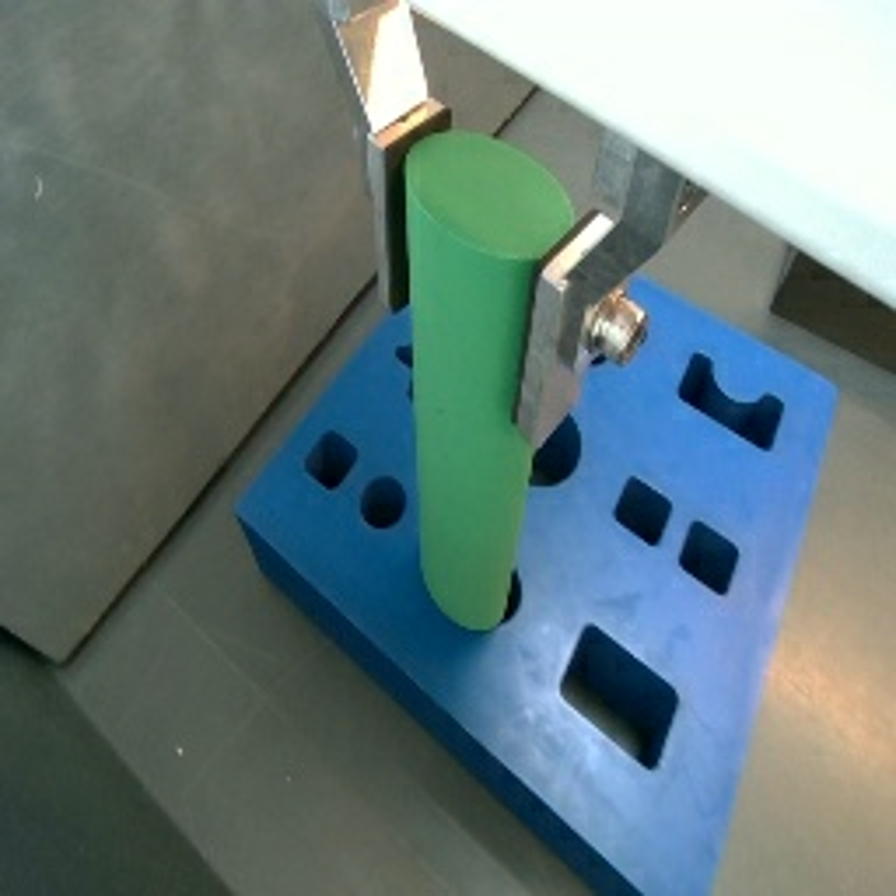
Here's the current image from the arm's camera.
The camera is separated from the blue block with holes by 10.4 inches.
